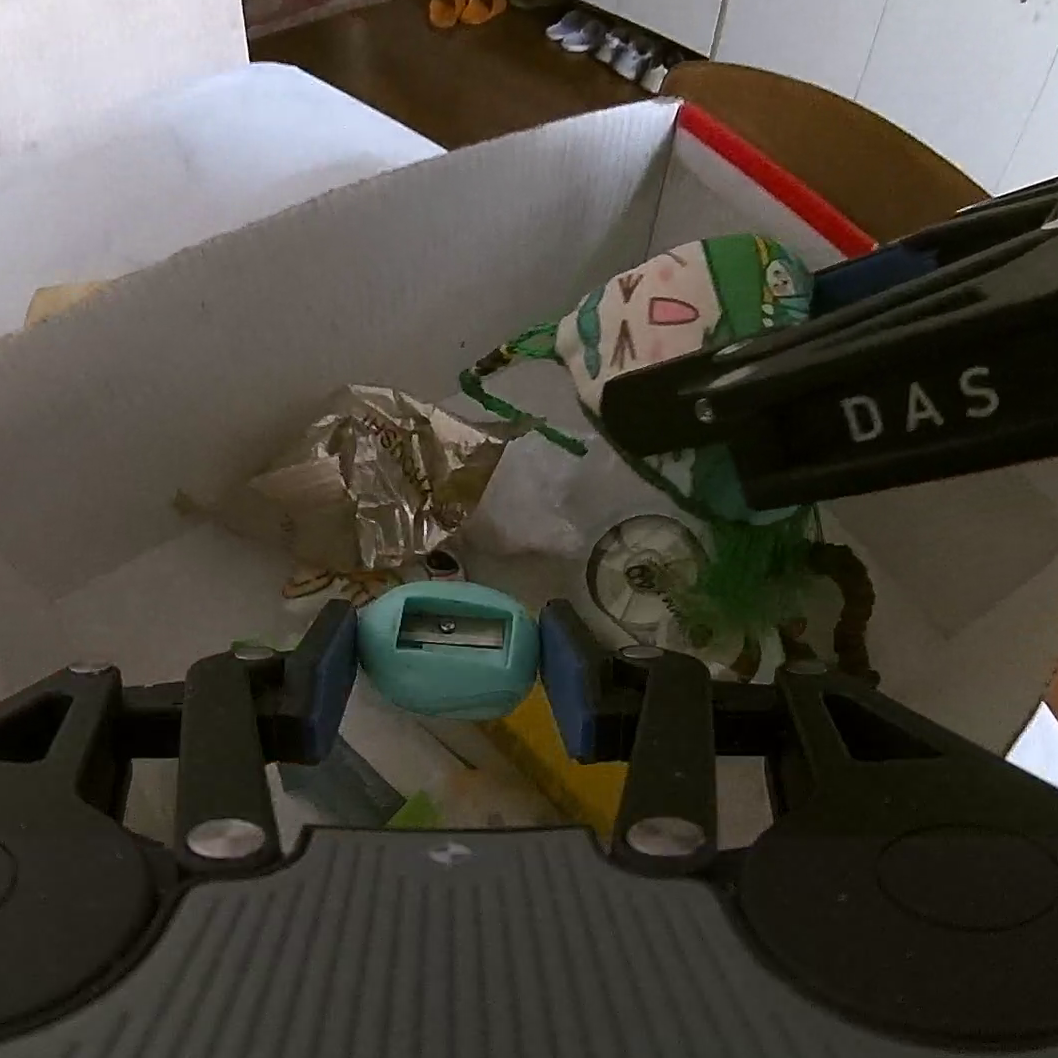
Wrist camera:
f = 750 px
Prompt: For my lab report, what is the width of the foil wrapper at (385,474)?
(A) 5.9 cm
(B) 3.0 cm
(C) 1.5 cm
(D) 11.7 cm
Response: (A) 5.9 cm

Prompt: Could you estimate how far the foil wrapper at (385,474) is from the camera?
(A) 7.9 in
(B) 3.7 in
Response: (A) 7.9 in

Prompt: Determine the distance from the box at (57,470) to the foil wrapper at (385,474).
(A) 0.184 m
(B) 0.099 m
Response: (B) 0.099 m

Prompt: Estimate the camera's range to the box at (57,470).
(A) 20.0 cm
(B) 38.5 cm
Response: (A) 20.0 cm

